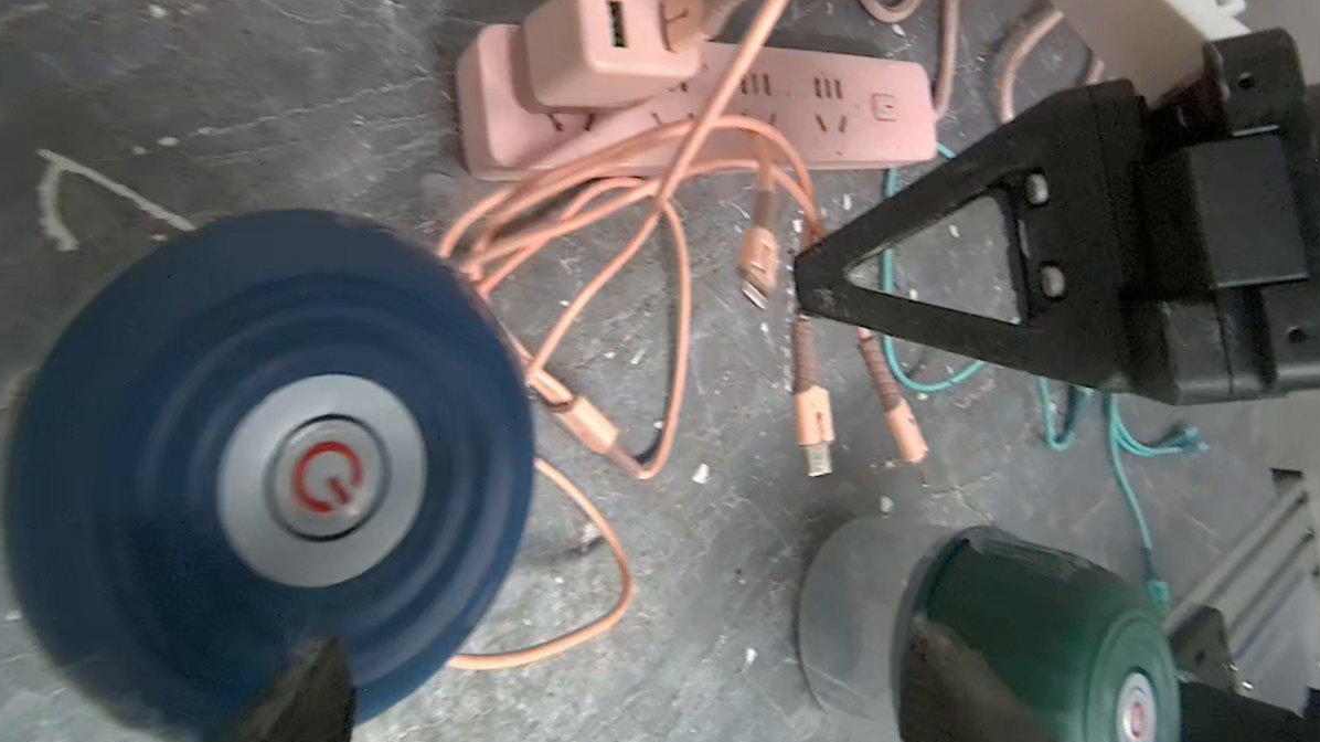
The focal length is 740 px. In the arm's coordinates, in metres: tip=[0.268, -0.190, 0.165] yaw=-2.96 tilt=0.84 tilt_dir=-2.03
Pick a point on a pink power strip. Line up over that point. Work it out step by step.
Pink power strip: at (851, 108)
Where the gripper would land: (497, 609)
Gap right in the picture: about 0.194 m
Gap up in the picture: about 0.148 m
Picture right, in the arm's axes = (cos(yaw), sin(yaw)) = (cos(-2.96), sin(-2.96)) = (-0.984, -0.181)
Picture up, in the arm's axes = (-sin(yaw), cos(yaw)) = (0.181, -0.984)
Move = gap right * picture right + gap up * picture up = 0.194 * (-0.984, -0.181) + 0.148 * (0.181, -0.984) = (-0.164, -0.181) m
Target = tip + move = (0.268, -0.190) + (-0.164, -0.181) = (0.104, -0.371) m
Distance to move = sqrt((-0.164)^2 + (-0.181)^2) = 0.244 m
Already lined up (within 0.02 m)? 0.244 >= 0.02, so no
